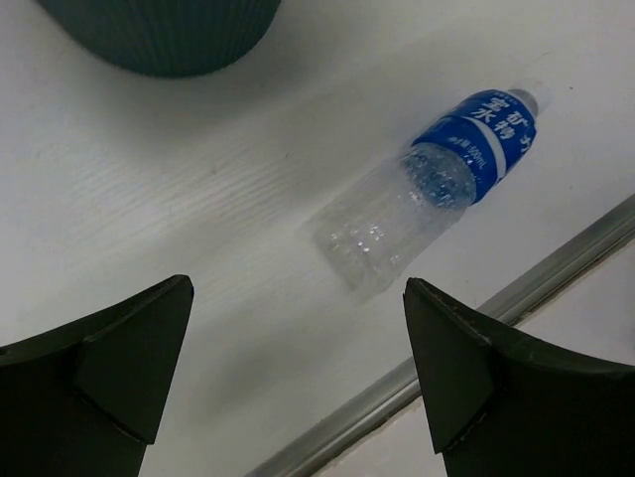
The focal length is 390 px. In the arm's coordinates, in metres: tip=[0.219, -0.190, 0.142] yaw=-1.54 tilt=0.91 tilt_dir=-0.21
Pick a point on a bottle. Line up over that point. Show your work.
Bottle: pixel (384, 221)
Spot straight below the gripper: (251, 264)
Gap right in the image: about 0.102 m
Gap up in the image: about 0.032 m
Image right, in the arm's axes = (cos(yaw), sin(yaw)) = (cos(-1.54), sin(-1.54)) = (0.031, -1.000)
Image up, in the arm's axes = (-sin(yaw), cos(yaw)) = (1.000, 0.031)
Move = gap right * image right + gap up * image up = 0.102 * (0.031, -1.000) + 0.032 * (1.000, 0.031) = (0.035, -0.101) m
Target = tip + move = (0.219, -0.190) + (0.035, -0.101) = (0.254, -0.291) m
Distance to move = sqrt(0.035^2 + (-0.101)^2) = 0.107 m
Lined up before moving (within 0.02 m)? 0.107 >= 0.02, so no
